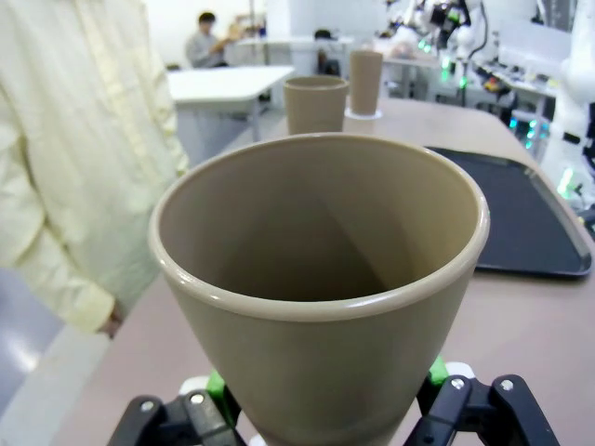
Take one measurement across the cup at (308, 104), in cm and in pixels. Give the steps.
Real span: about 7.6 cm
Edge pixels: (285, 106), (345, 102)
Apparent span = sqrt((345 - 285)^2 + (106 - 102)^2) = 60 px
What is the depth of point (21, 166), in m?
0.38
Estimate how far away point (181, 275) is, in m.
0.06
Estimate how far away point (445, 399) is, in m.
0.08
